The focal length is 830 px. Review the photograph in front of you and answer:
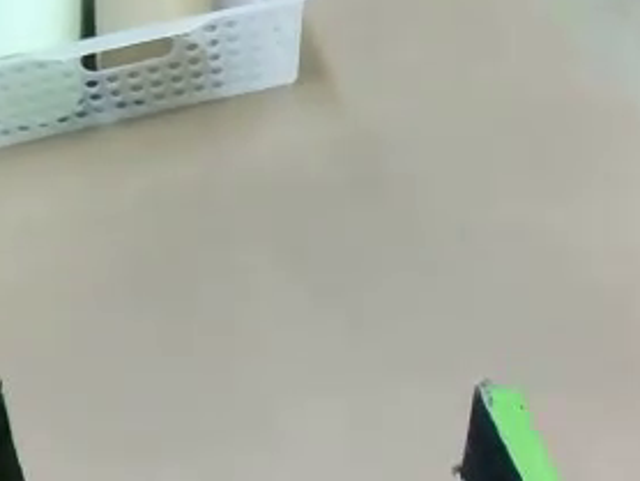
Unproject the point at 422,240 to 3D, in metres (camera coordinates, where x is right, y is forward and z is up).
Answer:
(0.052, 0.421, 0.000)

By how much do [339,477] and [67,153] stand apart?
25.1 centimetres

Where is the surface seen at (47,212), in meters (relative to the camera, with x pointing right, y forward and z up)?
(-0.149, 0.441, 0.014)

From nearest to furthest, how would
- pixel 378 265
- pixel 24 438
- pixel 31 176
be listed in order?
pixel 24 438 < pixel 378 265 < pixel 31 176

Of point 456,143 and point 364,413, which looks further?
point 456,143

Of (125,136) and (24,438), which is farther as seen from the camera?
(125,136)

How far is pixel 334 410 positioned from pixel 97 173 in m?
0.198

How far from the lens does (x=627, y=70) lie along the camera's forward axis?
1.774m

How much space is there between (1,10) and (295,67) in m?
0.176

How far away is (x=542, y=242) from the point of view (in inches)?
16.36

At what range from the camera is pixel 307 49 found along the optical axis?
1.700 feet

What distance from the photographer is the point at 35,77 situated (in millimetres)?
431

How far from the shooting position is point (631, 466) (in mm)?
339

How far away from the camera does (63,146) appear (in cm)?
47.5

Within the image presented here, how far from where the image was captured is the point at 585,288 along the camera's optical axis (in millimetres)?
397

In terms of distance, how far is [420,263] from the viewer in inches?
16.21

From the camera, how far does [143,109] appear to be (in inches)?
18.95

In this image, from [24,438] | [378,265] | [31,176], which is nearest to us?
[24,438]

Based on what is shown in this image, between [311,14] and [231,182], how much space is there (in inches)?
6.11

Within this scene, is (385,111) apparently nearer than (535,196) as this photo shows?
No

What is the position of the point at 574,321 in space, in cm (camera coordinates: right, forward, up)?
(12.1, 38.6, -3.9)

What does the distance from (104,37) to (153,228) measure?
105mm

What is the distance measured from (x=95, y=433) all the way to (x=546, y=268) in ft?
0.751
